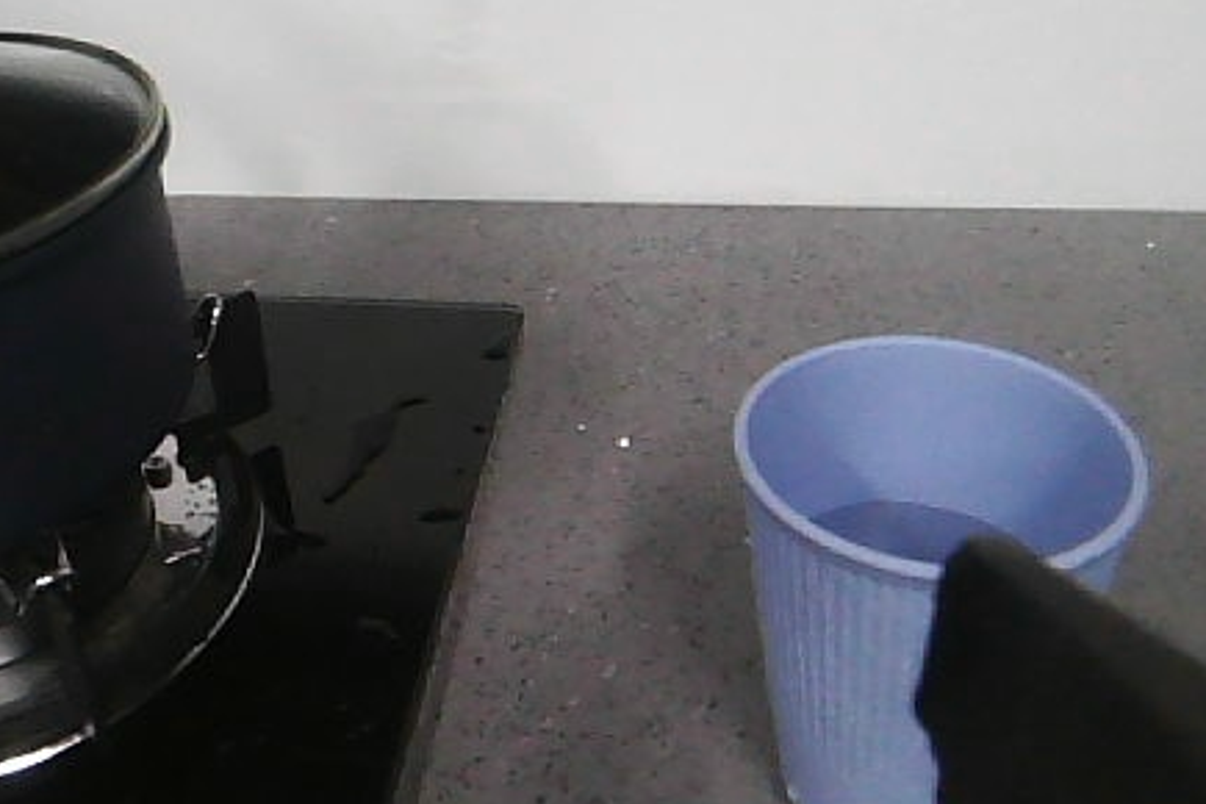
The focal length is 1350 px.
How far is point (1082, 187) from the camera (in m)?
0.60
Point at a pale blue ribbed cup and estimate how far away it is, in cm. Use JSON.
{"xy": [888, 447], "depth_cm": 33.6}
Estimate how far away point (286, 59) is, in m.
0.63
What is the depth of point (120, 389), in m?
0.36
